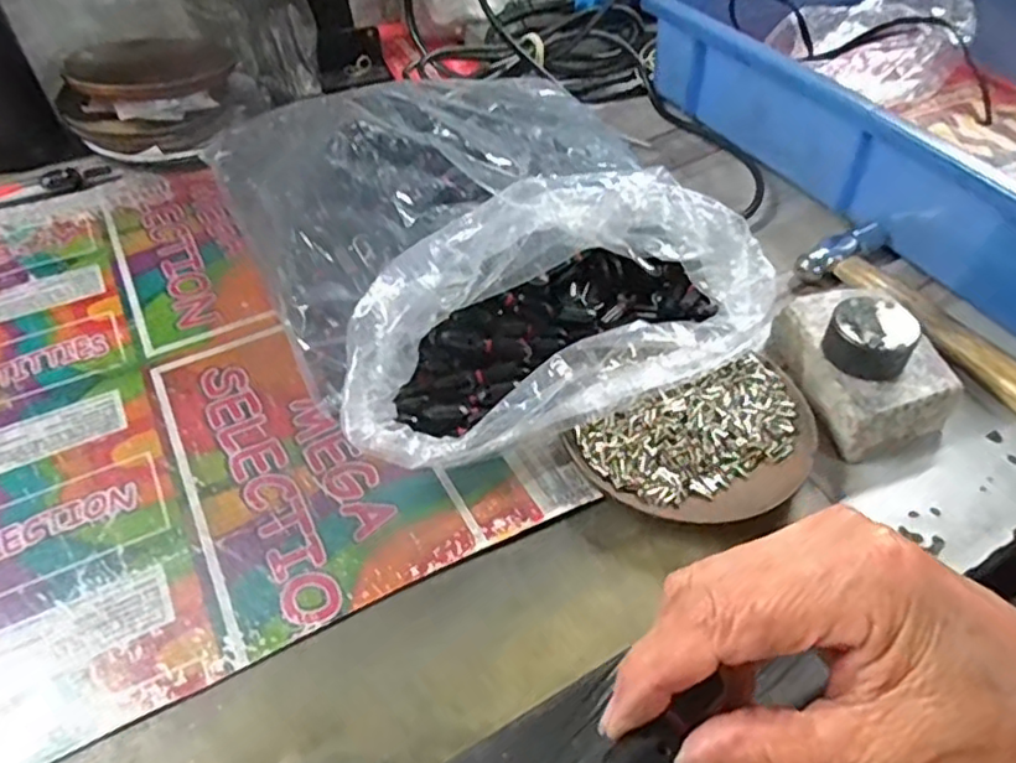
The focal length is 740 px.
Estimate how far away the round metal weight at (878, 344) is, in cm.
34.9
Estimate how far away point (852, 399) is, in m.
0.350
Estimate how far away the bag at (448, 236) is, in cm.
41.0
